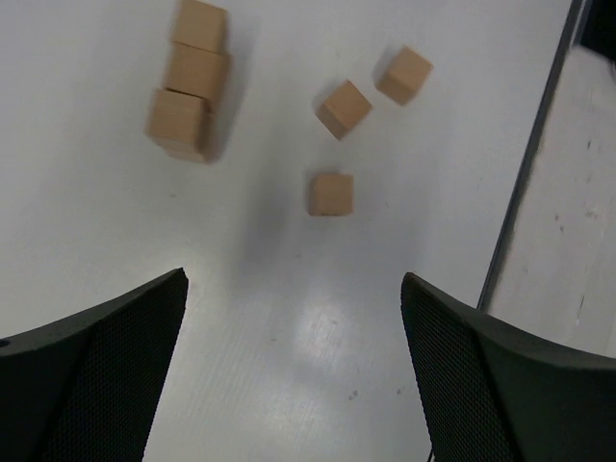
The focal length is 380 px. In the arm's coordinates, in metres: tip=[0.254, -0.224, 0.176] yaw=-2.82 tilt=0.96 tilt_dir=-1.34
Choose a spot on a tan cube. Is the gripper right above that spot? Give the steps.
Tan cube: pixel (330, 188)
Spot straight below the gripper: (273, 268)
Gap right in the picture ≈ 0.041 m
Gap up in the picture ≈ 0.062 m
Picture right, in the arm's axes = (cos(yaw), sin(yaw)) = (cos(-2.82), sin(-2.82)) = (-0.949, -0.316)
Picture up, in the arm's axes = (-sin(yaw), cos(yaw)) = (0.316, -0.949)
Move = gap right · picture right + gap up · picture up = 0.041 · (-0.949, -0.316) + 0.062 · (0.316, -0.949) = (-0.019, -0.072) m
Target = tip + move = (0.254, -0.224) + (-0.019, -0.072) = (0.235, -0.296) m
Distance to move = √((-0.019)² + (-0.072)²) = 0.074 m
Lined up (within 0.02 m)? 0.074 ≥ 0.02, so no
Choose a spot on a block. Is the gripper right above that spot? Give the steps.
Block: pixel (345, 108)
Spot straight below the gripper: (273, 268)
Gap right in the picture ≈ 0.052 m
Gap up in the picture ≈ 0.126 m
Picture right, in the arm's axes = (cos(yaw), sin(yaw)) = (cos(-2.82), sin(-2.82)) = (-0.949, -0.316)
Picture up, in the arm's axes = (-sin(yaw), cos(yaw)) = (0.316, -0.949)
Move = gap right · picture right + gap up · picture up = 0.052 · (-0.949, -0.316) + 0.126 · (0.316, -0.949) = (-0.010, -0.136) m
Target = tip + move = (0.254, -0.224) + (-0.010, -0.136) = (0.244, -0.360) m
Distance to move = √((-0.010)² + (-0.136)²) = 0.136 m
Lined up (within 0.02 m)? 0.136 ≥ 0.02, so no
